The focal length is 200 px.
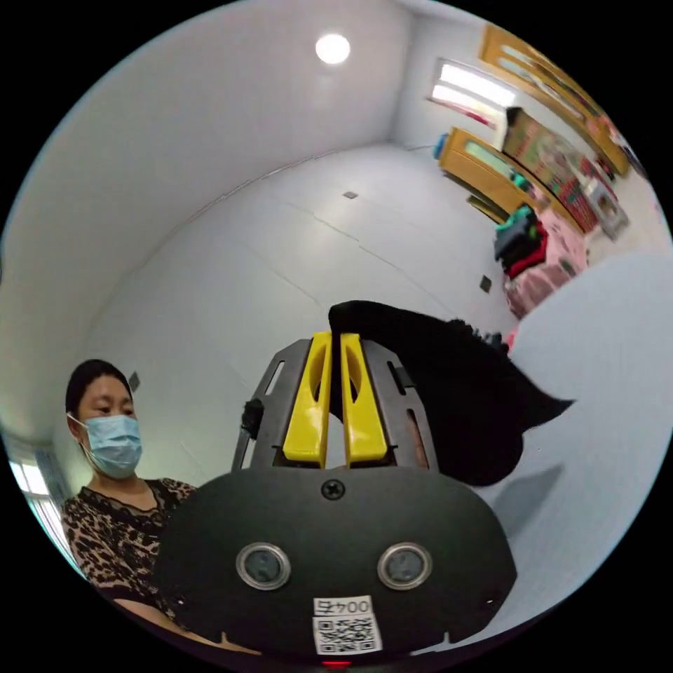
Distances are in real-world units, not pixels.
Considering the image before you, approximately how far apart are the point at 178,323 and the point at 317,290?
1.08m

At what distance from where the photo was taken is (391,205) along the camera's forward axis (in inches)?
67.91

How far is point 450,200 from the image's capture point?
1875 mm

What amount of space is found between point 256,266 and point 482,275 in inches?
80.23

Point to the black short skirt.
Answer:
[456, 392]

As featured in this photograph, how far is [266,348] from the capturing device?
116.1 cm

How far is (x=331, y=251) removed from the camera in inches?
57.02

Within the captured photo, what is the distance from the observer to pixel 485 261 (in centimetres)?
159.3

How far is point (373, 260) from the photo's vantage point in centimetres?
145.1

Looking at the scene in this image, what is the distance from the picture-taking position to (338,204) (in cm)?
166.8

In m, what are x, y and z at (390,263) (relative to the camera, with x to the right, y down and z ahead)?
(0.422, -0.613, 1.456)

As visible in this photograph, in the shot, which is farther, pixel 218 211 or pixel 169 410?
pixel 218 211

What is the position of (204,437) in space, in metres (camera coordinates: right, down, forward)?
(-0.808, 0.587, 0.939)

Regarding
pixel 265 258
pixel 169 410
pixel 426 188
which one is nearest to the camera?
pixel 169 410

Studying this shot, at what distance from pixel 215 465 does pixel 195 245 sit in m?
1.83

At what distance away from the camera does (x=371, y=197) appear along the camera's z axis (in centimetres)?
174.8

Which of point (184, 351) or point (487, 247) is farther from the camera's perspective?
point (487, 247)

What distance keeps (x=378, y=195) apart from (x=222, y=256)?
1.70 metres
